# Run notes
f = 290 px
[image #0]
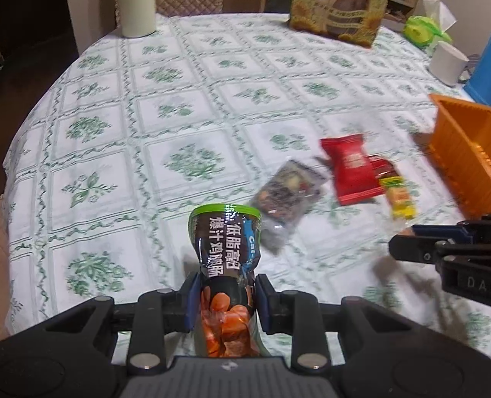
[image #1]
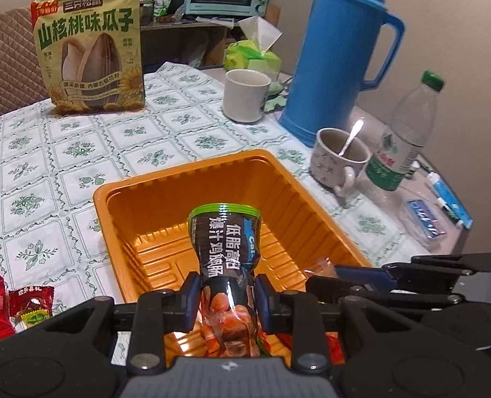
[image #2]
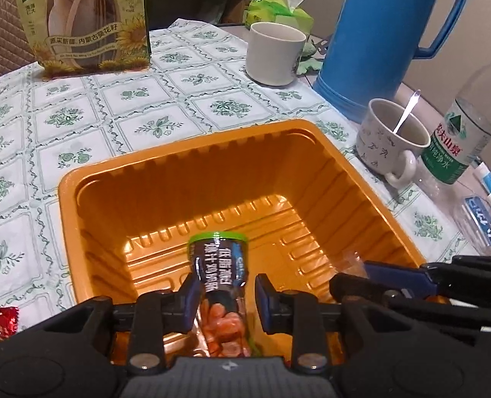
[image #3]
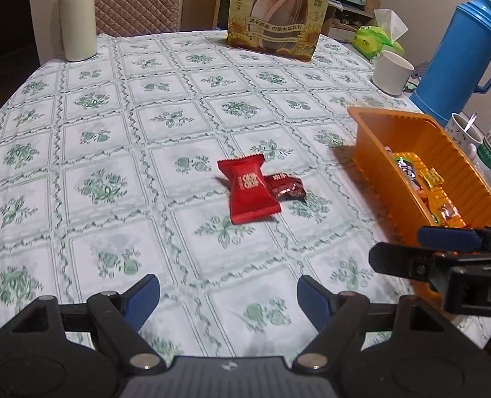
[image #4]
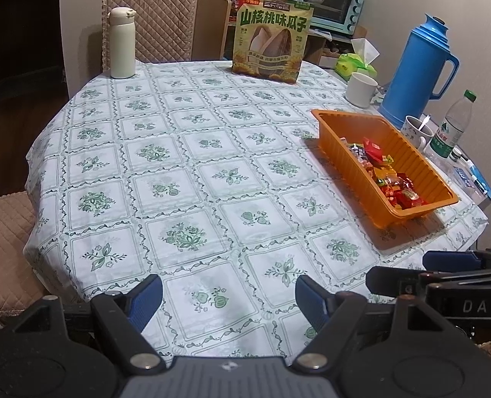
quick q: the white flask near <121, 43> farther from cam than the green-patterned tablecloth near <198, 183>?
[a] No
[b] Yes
b
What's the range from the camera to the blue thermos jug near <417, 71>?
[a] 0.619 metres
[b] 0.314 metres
a
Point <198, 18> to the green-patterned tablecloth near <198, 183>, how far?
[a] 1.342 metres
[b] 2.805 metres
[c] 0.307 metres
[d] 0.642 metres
a
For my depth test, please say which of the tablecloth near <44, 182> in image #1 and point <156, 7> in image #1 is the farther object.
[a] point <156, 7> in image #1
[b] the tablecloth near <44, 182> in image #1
a
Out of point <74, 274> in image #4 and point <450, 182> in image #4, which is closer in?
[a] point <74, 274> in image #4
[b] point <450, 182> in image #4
a
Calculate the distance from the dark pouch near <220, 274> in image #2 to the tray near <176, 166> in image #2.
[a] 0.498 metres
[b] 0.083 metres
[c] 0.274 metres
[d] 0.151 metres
b
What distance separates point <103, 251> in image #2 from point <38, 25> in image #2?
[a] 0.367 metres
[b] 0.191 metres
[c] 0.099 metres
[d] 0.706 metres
a
